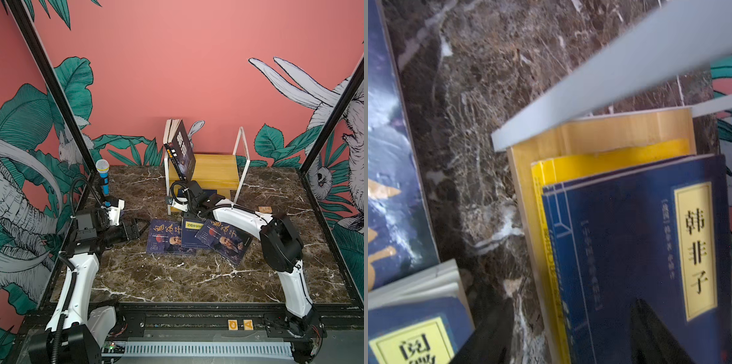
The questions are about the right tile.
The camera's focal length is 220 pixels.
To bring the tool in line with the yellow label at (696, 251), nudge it right.
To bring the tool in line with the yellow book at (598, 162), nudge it right.
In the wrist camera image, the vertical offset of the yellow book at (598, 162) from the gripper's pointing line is 3.4 centimeters up.
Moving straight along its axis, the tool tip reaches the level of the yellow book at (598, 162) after 7.6 centimeters.
